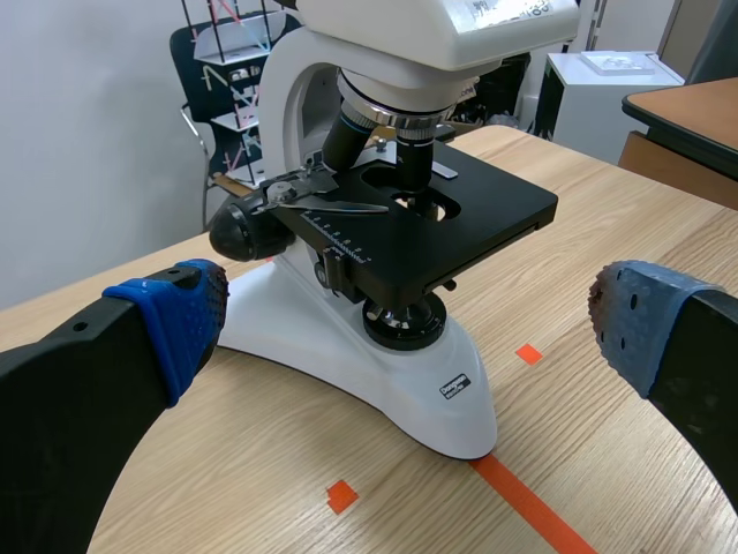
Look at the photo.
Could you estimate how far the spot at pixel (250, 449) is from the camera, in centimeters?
35.8

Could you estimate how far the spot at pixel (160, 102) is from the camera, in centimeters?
133.6

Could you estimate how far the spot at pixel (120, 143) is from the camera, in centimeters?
126.5

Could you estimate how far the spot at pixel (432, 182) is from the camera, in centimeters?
29.6

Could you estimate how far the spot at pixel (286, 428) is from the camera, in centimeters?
37.1

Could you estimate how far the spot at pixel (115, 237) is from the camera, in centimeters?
133.5

